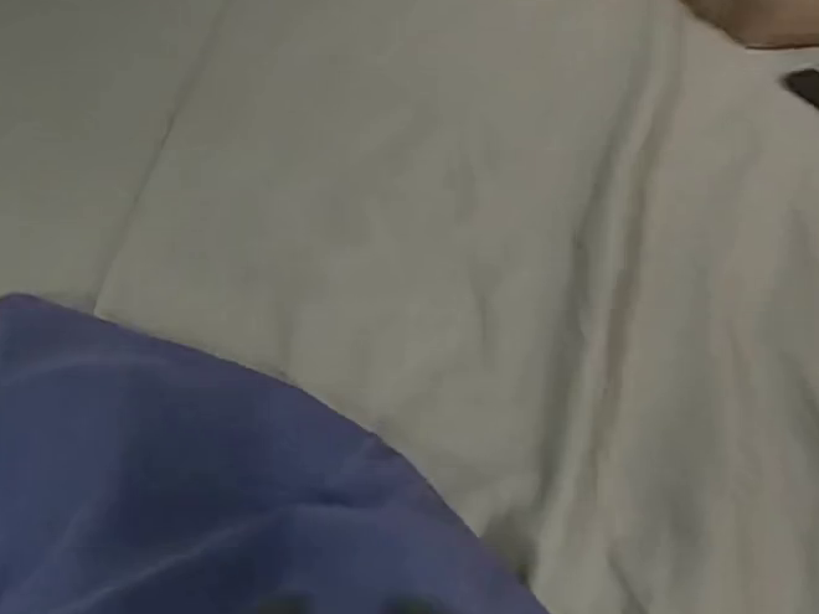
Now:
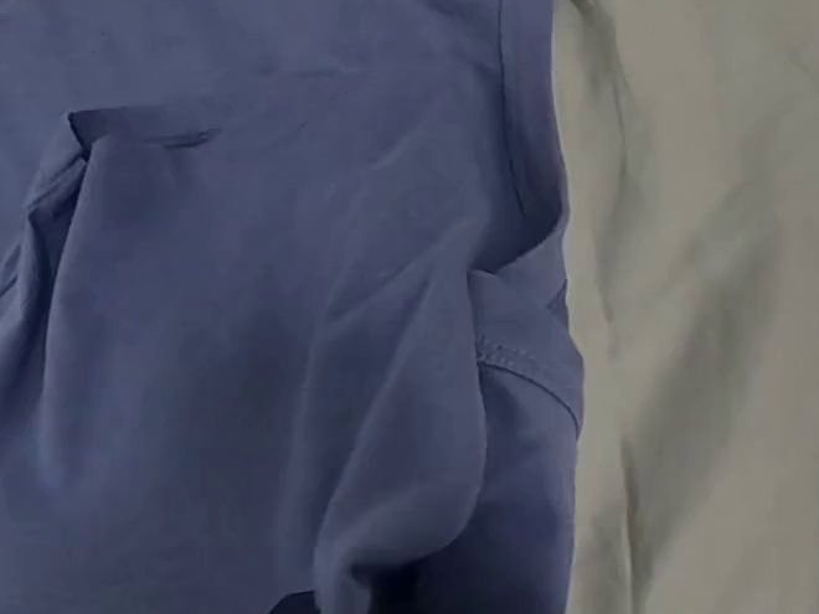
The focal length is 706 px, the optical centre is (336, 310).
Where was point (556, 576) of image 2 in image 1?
out of view
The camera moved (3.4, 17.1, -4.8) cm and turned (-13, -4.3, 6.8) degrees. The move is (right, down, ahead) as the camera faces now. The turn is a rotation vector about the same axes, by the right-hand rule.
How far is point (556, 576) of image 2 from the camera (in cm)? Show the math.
Same point in image 1: out of view, so can't triangulate
Depth by eye ≈ 14.3 cm
